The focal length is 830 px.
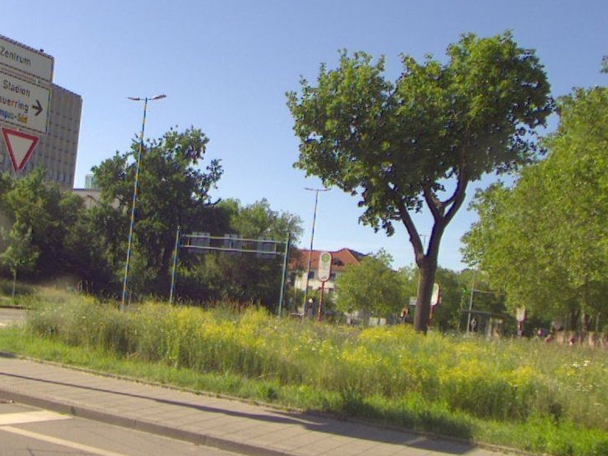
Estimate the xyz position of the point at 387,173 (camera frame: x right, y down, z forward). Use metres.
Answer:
(2.54, -1.62, 27.66)

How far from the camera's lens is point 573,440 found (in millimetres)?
11459

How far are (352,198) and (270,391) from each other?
1583 cm

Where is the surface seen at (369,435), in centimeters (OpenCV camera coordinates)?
(86, 270, 1131)

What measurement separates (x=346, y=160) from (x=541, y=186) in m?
25.2

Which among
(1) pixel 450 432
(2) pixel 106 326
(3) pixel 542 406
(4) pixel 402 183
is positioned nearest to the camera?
(1) pixel 450 432

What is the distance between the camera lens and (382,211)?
27.2 m

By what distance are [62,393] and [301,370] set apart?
4662mm

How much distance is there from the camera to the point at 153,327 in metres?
15.7

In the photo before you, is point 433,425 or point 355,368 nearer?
point 433,425

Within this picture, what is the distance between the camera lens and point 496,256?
5704cm

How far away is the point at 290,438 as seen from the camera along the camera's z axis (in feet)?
33.1

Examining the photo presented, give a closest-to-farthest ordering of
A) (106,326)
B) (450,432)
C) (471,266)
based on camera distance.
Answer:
(450,432), (106,326), (471,266)

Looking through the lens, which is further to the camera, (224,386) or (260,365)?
(260,365)

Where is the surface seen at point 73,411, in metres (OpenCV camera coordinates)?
(-2.99, 2.29, 10.33)

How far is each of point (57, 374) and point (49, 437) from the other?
16.5ft

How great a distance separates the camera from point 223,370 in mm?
14717

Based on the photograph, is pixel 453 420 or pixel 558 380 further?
pixel 558 380

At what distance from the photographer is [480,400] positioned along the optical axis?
13.3 m

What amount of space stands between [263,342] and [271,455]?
6.41 meters

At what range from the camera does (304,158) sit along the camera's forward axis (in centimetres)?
2835

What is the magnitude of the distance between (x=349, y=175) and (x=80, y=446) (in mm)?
19287

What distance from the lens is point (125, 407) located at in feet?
35.3
